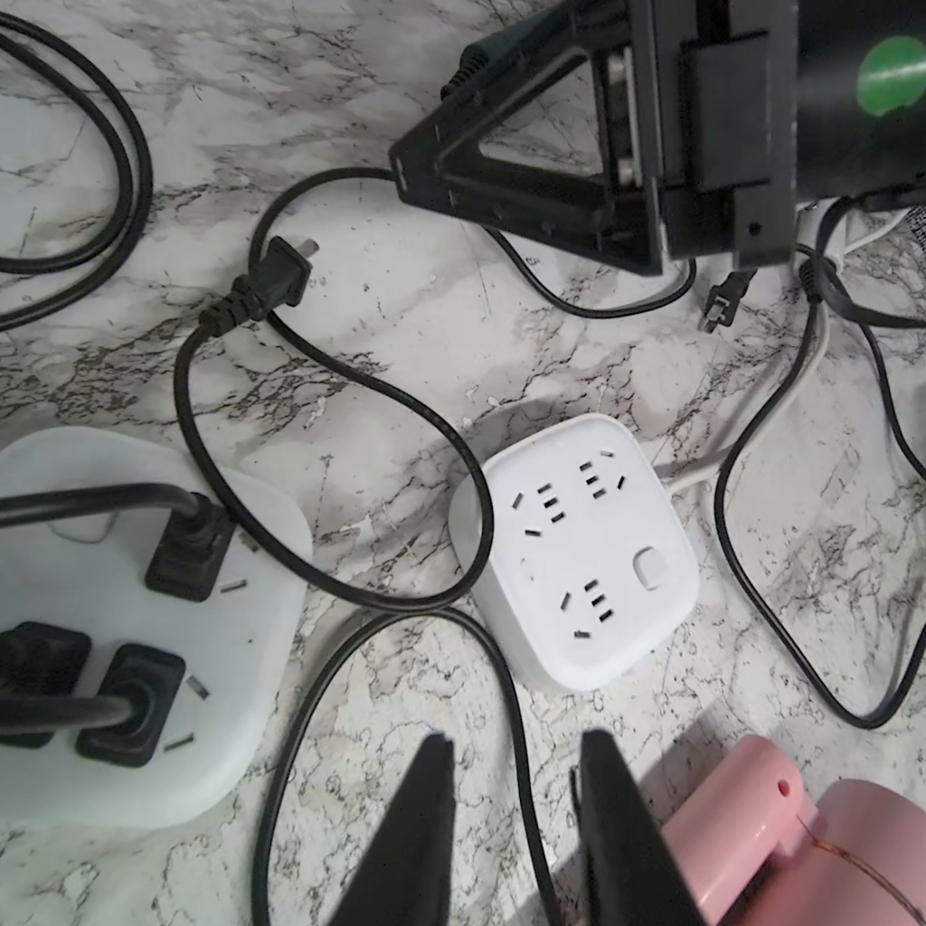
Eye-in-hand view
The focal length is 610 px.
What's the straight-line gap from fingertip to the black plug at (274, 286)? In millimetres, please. The gap is 198mm.
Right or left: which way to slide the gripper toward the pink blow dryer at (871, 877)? Hmm, right.
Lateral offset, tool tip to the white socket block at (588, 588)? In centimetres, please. I'd say 3.3cm to the right.
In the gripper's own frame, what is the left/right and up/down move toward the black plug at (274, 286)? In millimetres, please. It's 92mm to the left and 22mm up in the gripper's frame.
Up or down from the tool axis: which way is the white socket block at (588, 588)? It's down in the gripper's frame.
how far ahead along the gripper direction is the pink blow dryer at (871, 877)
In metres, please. About 0.067m along the axis.
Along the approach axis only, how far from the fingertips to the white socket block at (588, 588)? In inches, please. Roughly 4.9in ahead of the tips.
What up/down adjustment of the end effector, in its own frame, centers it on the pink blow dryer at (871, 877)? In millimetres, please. Shift 159mm down.
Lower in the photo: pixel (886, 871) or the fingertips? Pixel (886, 871) is lower in the photo.
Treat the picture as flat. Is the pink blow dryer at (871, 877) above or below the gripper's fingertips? The pink blow dryer at (871, 877) appears below the gripper's fingertips in the picture.
